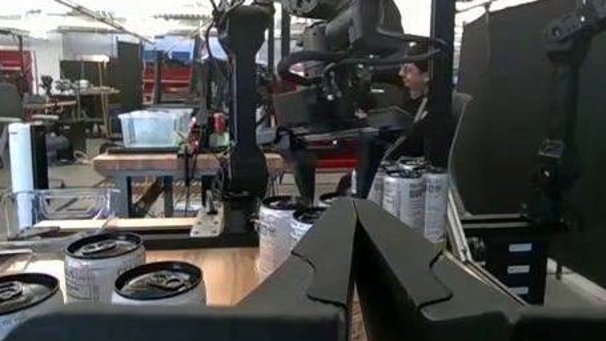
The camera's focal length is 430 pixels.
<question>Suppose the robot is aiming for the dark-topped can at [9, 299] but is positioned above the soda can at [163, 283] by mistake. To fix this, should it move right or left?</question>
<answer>left</answer>
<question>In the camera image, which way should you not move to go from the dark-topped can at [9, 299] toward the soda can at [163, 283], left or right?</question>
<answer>left</answer>
